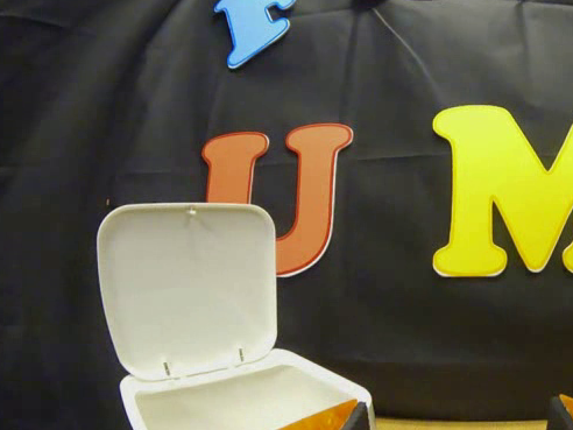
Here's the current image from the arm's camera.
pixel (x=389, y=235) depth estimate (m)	0.57
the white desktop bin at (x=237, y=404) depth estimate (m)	0.38
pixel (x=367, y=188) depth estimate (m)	0.60
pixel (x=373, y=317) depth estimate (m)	0.58
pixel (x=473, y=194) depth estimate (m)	0.51
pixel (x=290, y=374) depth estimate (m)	0.39
